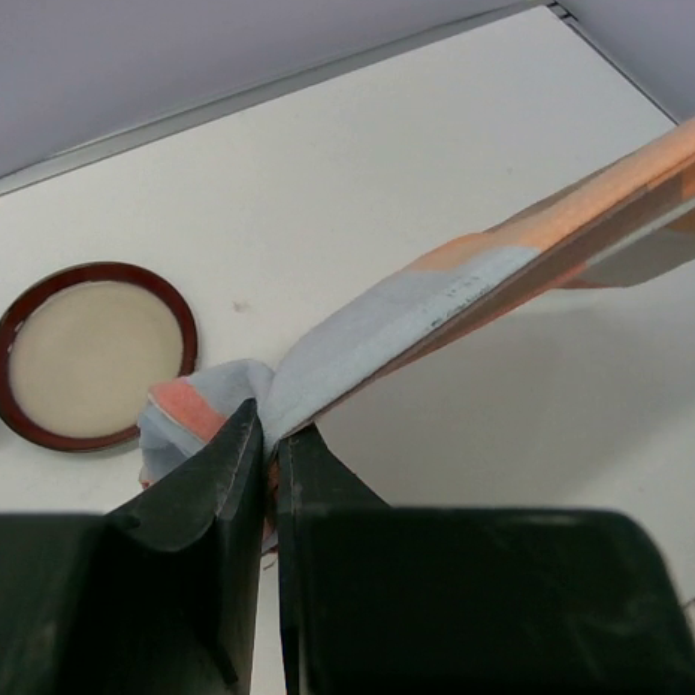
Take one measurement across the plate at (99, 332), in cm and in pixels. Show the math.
Actual size ≈ 20.1 cm
Edges: (20, 434), (154, 275)
Size in pixels = √((154 - 20)² + (434 - 275)²) = 208 px
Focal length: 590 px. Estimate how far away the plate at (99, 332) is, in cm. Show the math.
Distance = focal length × actual size / size in pixels = 590 × 20.1 / 208 = 57.0 cm
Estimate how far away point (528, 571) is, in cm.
3.2
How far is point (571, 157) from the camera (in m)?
0.713
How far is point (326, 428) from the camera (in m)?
0.554
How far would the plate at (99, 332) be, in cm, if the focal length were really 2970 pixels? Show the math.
Distance = focal length × actual size / size in pixels = 2970 × 20.1 / 208 = 287.0 cm
